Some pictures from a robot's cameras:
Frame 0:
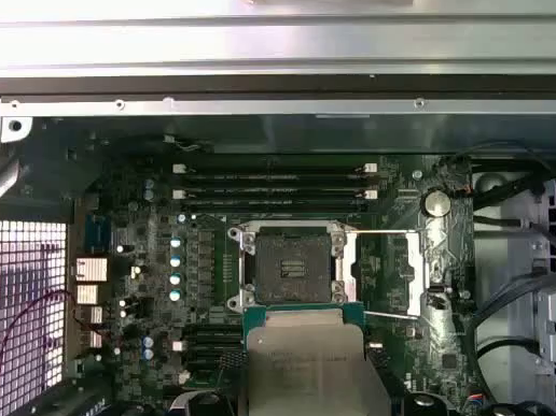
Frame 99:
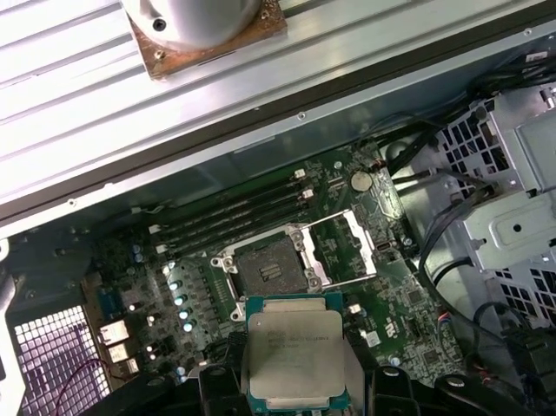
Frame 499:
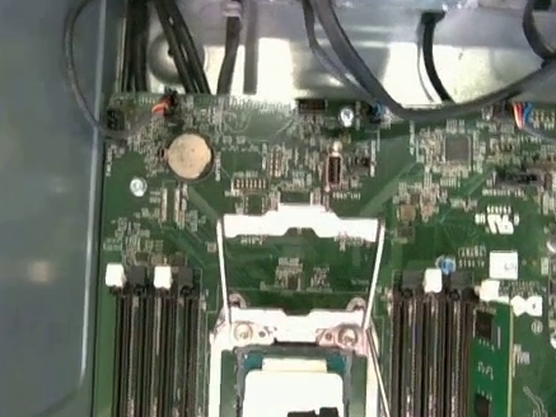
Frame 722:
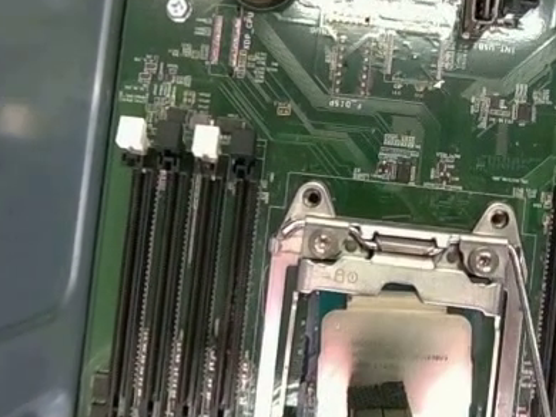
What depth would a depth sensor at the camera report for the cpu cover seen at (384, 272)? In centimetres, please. about 16.0 cm
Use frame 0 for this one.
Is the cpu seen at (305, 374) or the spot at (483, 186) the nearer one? the cpu seen at (305, 374)
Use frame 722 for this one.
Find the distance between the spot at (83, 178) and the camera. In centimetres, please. about 16.8 cm
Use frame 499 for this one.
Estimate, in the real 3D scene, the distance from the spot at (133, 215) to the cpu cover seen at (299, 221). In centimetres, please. about 7.6 cm
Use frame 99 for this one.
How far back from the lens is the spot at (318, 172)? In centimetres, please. about 34.1 cm
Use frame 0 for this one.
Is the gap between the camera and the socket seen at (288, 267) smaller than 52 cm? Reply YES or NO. YES
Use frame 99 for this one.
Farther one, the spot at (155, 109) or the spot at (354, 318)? the spot at (155, 109)
